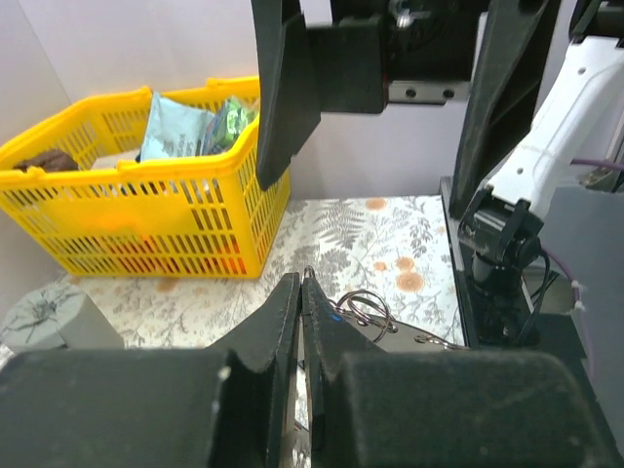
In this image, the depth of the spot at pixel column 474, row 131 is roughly 14.3 cm.
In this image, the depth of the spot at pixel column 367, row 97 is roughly 21.3 cm.
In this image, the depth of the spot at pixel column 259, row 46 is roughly 18.3 cm.
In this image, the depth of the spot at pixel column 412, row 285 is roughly 56.8 cm.
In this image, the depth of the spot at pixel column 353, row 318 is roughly 53.8 cm.
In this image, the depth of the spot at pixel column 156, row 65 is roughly 72.2 cm.
